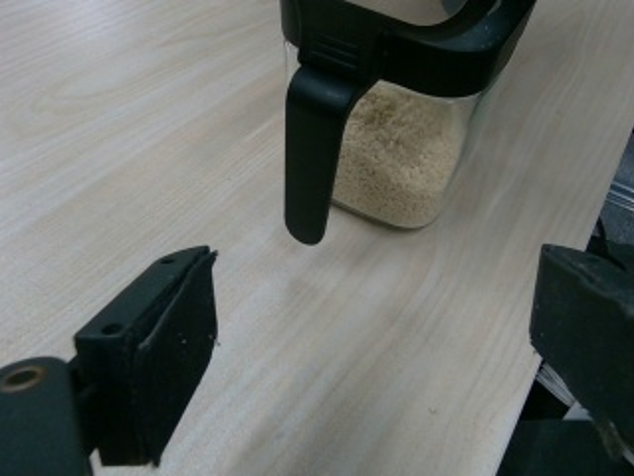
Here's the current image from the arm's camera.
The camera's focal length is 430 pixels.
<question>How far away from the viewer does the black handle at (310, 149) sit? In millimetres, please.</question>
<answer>125mm</answer>
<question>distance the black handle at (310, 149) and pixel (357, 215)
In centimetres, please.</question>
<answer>6.5cm</answer>
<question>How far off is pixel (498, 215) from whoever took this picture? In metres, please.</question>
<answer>0.186m</answer>
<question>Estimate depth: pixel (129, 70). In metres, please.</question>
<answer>0.249m</answer>
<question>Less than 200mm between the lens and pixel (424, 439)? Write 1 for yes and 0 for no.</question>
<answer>1</answer>
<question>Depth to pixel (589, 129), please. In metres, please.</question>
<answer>0.226m</answer>
